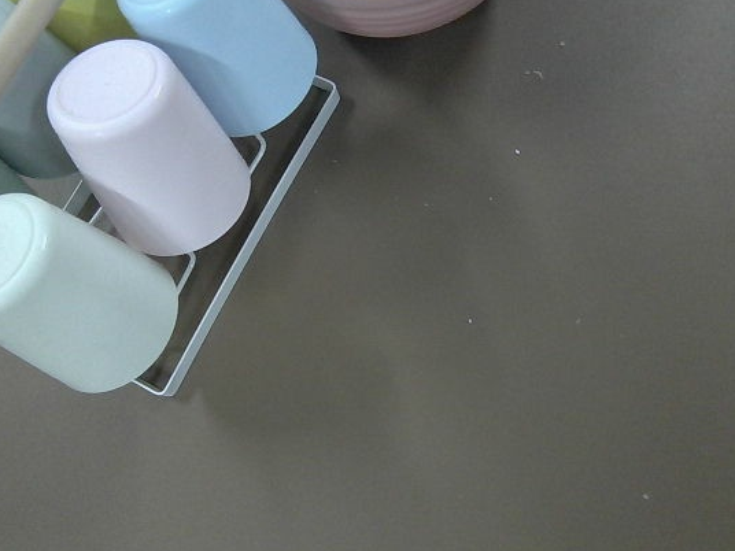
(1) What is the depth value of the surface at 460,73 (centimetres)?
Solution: That's 41.1 cm.
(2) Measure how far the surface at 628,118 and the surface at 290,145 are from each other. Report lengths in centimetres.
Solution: I'd say 20.8 cm.
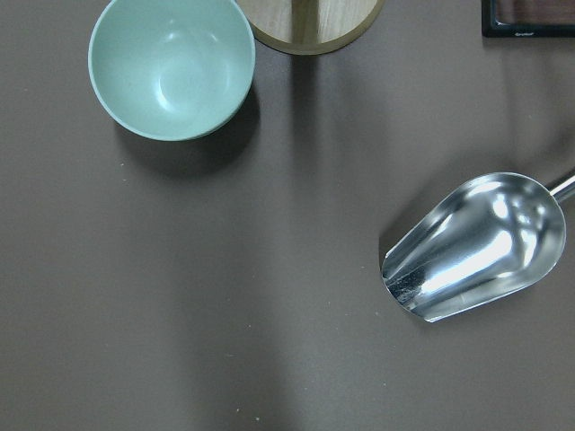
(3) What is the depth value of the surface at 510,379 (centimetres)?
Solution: That's 36.7 cm.
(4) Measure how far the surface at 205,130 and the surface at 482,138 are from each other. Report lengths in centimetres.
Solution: I'd say 24.5 cm.
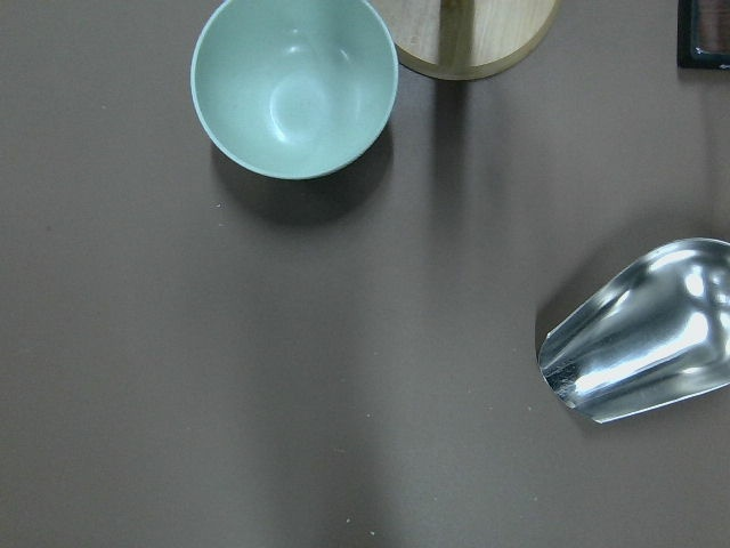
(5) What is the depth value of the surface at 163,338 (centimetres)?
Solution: That's 38.9 cm.
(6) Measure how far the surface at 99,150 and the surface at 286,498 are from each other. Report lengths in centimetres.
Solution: I'd say 29.3 cm.
